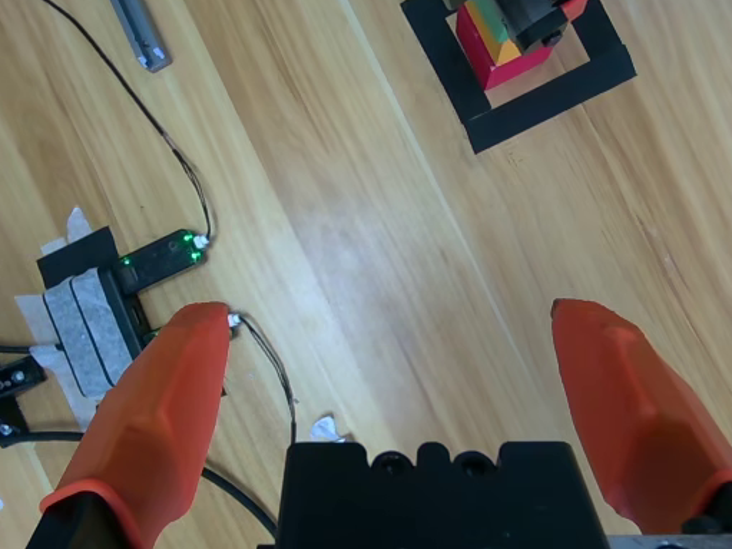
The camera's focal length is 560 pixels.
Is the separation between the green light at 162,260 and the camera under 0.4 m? Yes
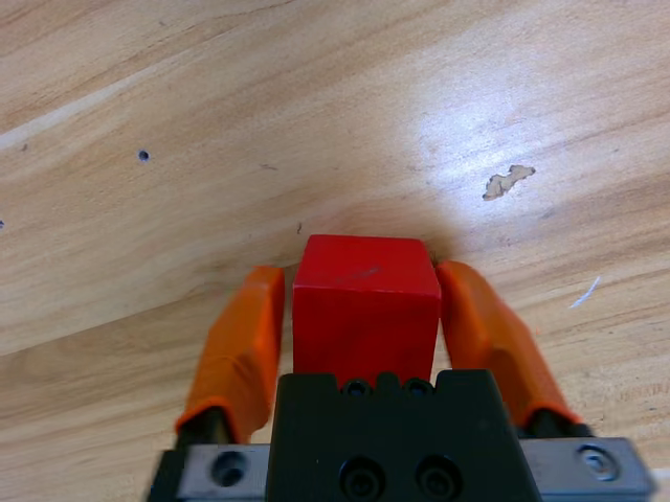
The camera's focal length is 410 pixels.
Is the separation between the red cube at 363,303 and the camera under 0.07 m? No
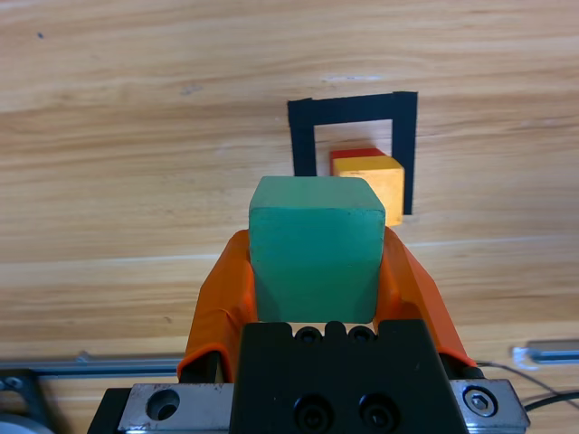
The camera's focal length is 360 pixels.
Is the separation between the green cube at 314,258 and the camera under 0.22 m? Yes
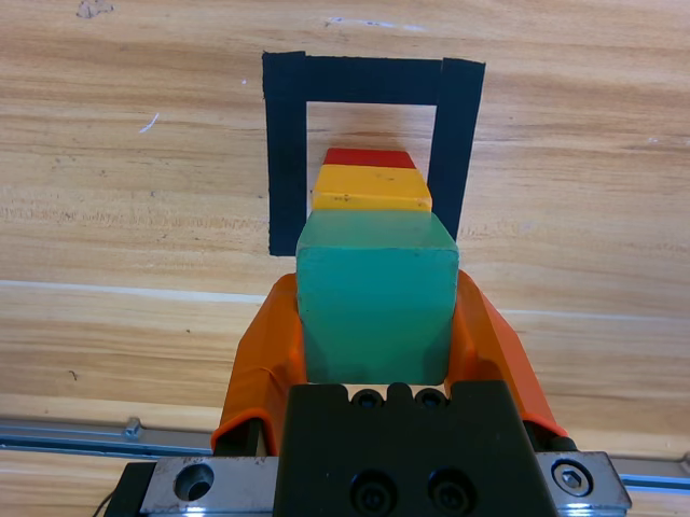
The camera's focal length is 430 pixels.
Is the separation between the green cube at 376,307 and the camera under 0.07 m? No
